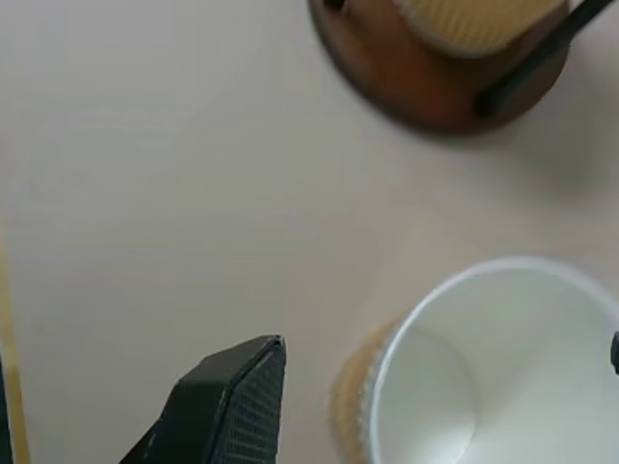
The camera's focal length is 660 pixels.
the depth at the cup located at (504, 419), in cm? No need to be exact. ~21 cm
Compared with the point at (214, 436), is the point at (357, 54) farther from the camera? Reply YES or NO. YES
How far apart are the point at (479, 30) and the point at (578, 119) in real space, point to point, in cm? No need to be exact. ~7 cm
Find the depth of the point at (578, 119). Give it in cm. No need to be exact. ~27 cm
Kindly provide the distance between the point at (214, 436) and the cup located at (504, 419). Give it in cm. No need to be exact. ~17 cm
